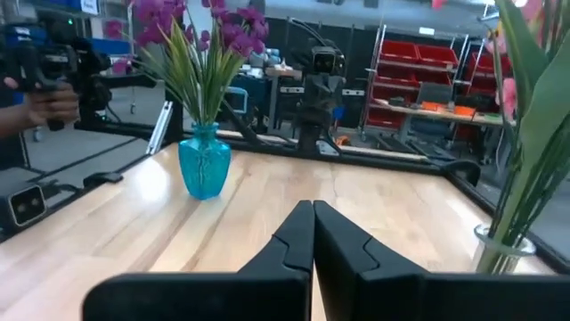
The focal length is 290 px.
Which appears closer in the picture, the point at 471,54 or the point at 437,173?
the point at 437,173

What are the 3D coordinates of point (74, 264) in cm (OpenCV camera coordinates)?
(-24.0, 11.6, 32.1)

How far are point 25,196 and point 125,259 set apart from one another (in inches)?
6.36

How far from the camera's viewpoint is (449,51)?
381.9 centimetres

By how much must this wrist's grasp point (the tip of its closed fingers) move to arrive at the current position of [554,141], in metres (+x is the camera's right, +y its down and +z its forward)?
(0.141, -0.030, 0.052)

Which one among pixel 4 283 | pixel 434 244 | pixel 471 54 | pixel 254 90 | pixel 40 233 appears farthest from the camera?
pixel 471 54

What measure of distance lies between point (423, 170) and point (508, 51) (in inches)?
24.97

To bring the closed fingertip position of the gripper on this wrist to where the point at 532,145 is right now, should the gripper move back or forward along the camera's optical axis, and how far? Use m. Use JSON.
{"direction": "forward", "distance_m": 0.055}

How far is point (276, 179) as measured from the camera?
61.2cm

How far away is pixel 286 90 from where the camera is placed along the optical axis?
1.917 ft

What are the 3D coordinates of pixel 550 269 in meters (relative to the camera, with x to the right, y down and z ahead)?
(0.382, 0.156, 0.411)

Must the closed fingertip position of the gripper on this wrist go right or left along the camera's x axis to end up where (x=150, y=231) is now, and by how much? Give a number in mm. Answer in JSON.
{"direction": "left", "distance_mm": 199}

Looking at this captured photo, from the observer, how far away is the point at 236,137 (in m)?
0.80

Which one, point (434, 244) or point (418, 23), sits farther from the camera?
point (418, 23)

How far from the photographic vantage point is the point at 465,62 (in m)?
3.83

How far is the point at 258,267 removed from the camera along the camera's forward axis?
0.06 metres

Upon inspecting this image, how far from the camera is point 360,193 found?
1.950 feet

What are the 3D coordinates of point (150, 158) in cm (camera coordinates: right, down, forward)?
(-31.1, -0.8, 65.1)

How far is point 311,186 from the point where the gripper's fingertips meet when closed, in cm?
49.0

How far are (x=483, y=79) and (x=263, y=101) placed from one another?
3.06m

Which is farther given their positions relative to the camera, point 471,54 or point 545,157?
point 471,54

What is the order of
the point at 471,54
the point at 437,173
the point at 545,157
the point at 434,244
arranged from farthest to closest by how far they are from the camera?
1. the point at 471,54
2. the point at 437,173
3. the point at 434,244
4. the point at 545,157

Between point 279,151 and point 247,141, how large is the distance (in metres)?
0.09

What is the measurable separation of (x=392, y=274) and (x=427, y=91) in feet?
12.91

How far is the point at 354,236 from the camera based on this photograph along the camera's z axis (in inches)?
2.93

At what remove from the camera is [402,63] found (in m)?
3.87

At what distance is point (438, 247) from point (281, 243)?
0.45 meters
